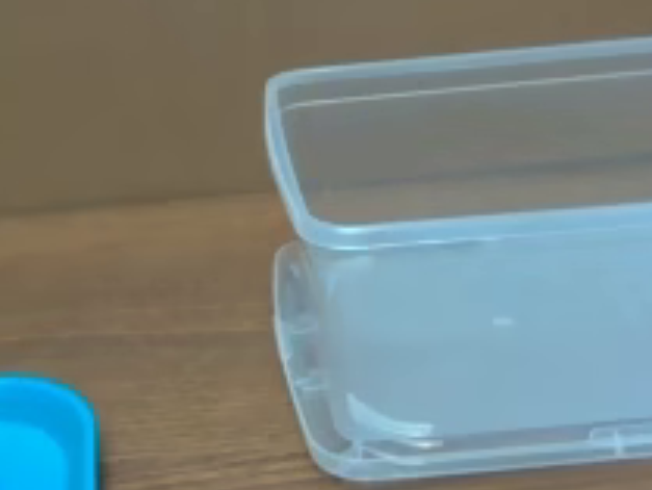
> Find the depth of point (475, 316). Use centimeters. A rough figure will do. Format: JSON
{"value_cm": 39}
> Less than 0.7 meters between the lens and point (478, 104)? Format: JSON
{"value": true}
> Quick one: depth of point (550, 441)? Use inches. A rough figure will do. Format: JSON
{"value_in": 16}
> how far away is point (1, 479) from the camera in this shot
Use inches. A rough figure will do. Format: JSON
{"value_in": 15}
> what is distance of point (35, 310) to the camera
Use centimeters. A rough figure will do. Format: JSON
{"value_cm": 52}
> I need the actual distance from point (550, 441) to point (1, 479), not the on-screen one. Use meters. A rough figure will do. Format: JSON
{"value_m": 0.22}
